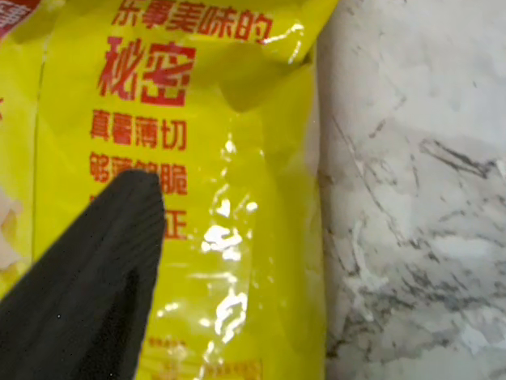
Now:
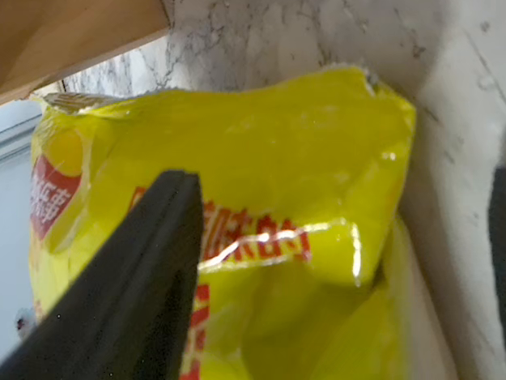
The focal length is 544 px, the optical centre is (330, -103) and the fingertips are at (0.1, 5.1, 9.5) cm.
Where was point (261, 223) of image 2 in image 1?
[243, 14]
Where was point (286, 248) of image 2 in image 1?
[253, 34]
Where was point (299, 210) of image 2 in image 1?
[268, 10]
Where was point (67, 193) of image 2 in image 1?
[26, 7]
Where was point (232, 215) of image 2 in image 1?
[220, 9]
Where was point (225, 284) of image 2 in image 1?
[212, 49]
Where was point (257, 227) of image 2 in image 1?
[240, 16]
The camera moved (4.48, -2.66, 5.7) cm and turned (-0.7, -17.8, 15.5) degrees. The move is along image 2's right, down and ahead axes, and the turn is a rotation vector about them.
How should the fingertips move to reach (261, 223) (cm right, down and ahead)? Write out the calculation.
In image 1: (243, 14)
Lens distortion: small
Corrected for the turn = (243, 14) rotated by (0.7, 17.8, -15.5) degrees = (445, 4)
Disparity in y = 4 − 223 = -219 px
Pixels from centre = 4 − (-103) = 107 px
Depth = (focal length × move down − pixels from centre × move ahead) ÷ disparity = (544 × (-2.66) − 107 × 5.7) ÷ (-219) = (-1447.04 − 609.9) ÷ (-219) = -2056.94 ÷ (-219) = 9.4 cm
Right of the camera ≈ -1.2 cm
Down from the camera ≈ 5.3 cm
From the fingertips = (right, down, depth) − fingertips = (-1.2, 5.3, 9.4) − (0.1, 5.1, 9.5) = (-1.3, 0.2, -0.1) cm
If I closed now, would that point be between the fingertips? yes
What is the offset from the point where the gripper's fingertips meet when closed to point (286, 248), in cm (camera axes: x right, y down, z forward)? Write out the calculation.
In image 1: (253, 34)
Lens distortion: small
Corrected for the turn = (253, 34) rotated by (0.7, 17.8, -15.5) degrees = (461, 22)
Disparity in y = 22 − 248 = -226 px
Pixels from centre = 22 − (-103) = 125 px
Depth = (focal length × move down − pixels from centre × move ahead) ÷ disparity = (544 × (-2.66) − 125 × 5.7) ÷ (-226) = (-1447.04 − 712.5) ÷ (-226) = -2159.54 ÷ (-226) = 9.6 cm
Right of the camera ≈ -0.8 cm
Down from the camera ≈ 5.8 cm
From the fingertips = (right, down, depth) − fingertips = (-0.8, 5.8, 9.6) − (0.1, 5.1, 9.5) = (-0.9, 0.7, 0.1) cm
If I closed now, would that point be between the fingertips? yes
